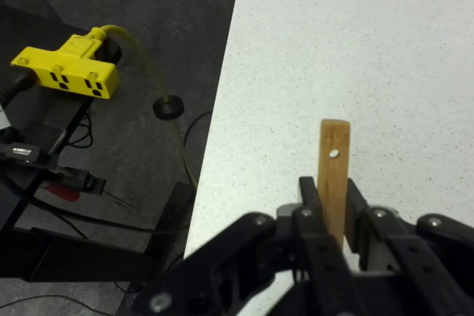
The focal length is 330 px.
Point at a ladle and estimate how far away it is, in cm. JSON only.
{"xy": [334, 139], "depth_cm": 14.7}
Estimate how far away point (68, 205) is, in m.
1.196
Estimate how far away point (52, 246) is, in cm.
54.2
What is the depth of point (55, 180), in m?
0.392
